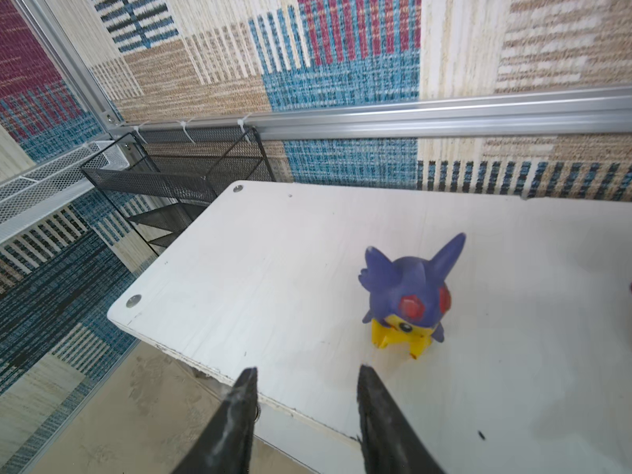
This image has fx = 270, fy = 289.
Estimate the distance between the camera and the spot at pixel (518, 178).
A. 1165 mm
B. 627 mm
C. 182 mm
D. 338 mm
D.

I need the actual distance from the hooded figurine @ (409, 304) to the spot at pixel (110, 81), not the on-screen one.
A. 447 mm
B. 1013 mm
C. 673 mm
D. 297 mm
C.

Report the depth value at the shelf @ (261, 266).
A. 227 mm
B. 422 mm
A.

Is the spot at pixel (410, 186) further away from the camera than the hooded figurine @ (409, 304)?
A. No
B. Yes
B.

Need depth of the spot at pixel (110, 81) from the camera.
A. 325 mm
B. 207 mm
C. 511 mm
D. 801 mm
C.

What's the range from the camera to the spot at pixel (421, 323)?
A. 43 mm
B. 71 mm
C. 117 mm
C.

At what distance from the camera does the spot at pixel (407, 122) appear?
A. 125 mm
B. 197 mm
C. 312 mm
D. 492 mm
C.

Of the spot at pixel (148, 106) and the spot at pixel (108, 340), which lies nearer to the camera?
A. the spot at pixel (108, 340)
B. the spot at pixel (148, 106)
B.

